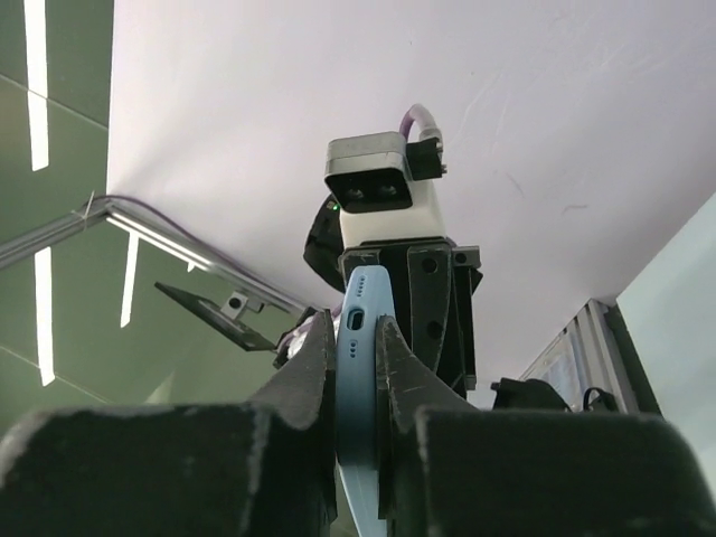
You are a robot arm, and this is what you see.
1. quick check: the surface at column 356, row 341 or the surface at column 571, row 75 closer to cam?
The surface at column 356, row 341
2. Tell me the distance from the camera to the surface at column 194, row 92.
Around 75 cm
3. How much distance separates the camera from the surface at column 653, row 261?
Around 61 cm
4. depth from camera for the surface at column 388, row 238
Around 25 cm
5. Tell me the distance from the camera to the surface at column 196, row 25.
Around 69 cm
6. What distance separates the surface at column 154, row 99 from the camera?
Around 78 cm
